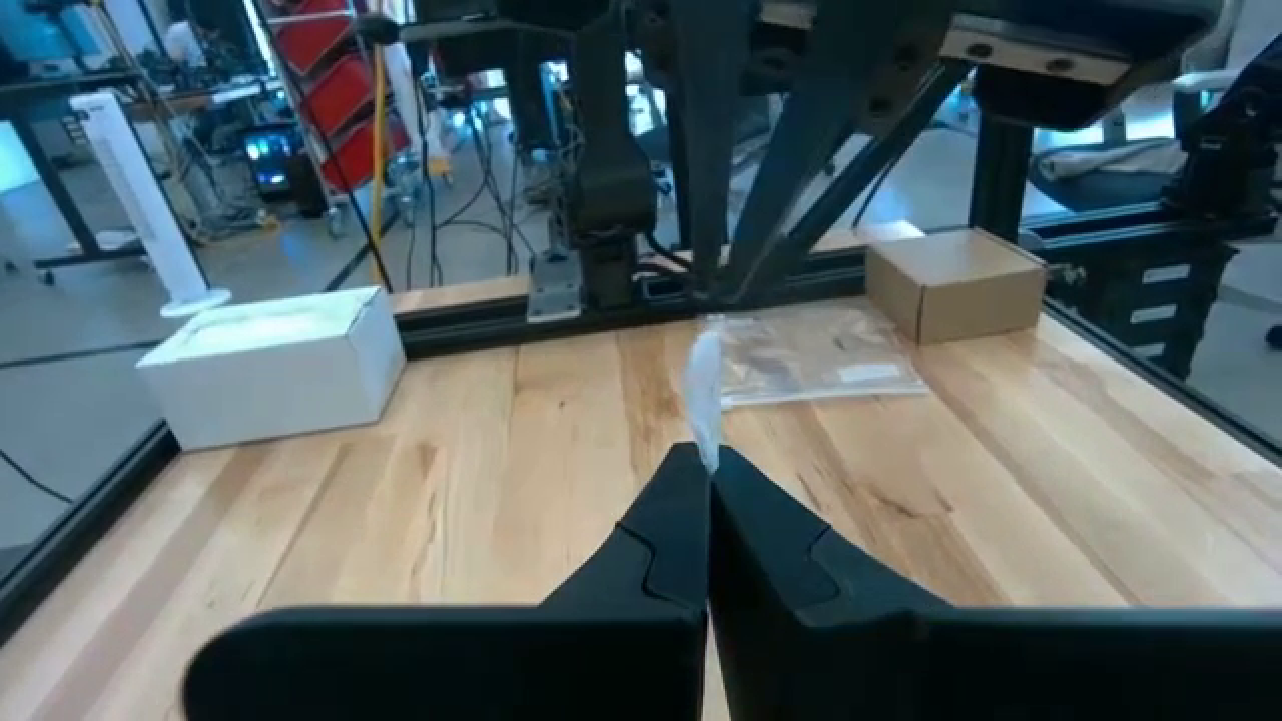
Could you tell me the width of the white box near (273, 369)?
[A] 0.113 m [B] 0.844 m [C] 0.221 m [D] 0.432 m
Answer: [A]
